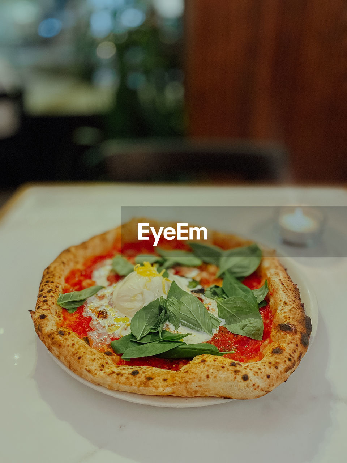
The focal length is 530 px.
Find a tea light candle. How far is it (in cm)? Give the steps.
Position in the image: (300, 225)
Endpoints: (278, 222), (321, 227)
Apparent span = √((321 - 278)² + (227 - 222)²) = 43 px
Physical span ≈ 6.6 cm
Depth = focal length · physical span / apparent span = 530 · 6.6 / 43 = 81.3 cm
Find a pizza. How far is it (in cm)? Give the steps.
Position in the image: (173, 315)
Endpoints: (37, 302), (310, 330)
Apparent span = √((310 - 37)² + (330 - 302)²) = 274 px
Physical span ≈ 30.2 cm
Depth = focal length · physical span / apparent span = 530 · 30.2 / 274 = 58.4 cm
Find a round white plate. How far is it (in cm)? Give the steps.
Position in the image: (206, 402)
Endpoints: (117, 398), (315, 296)
Apparent span = √((315 - 117)² + (398 - 296)²) = 223 px
Physical span ≈ 21.2 cm
Depth = focal length · physical span / apparent span = 530 · 21.2 / 223 = 50.4 cm
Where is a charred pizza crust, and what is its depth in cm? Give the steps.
Position in the image: (199, 366)
Endpoints: (30, 311), (305, 350)
Apparent span = √((305 - 30)² + (350 - 311)²) = 278 px
Physical span ≈ 27.5 cm
Depth = focal length · physical span / apparent span = 530 · 27.5 / 278 = 52.4 cm
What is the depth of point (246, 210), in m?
0.922
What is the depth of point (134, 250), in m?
0.745
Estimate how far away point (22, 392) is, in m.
0.538
